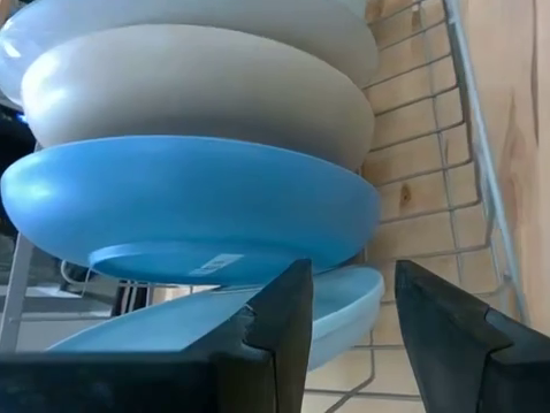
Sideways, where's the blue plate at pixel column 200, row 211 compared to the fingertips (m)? 0.056 m left
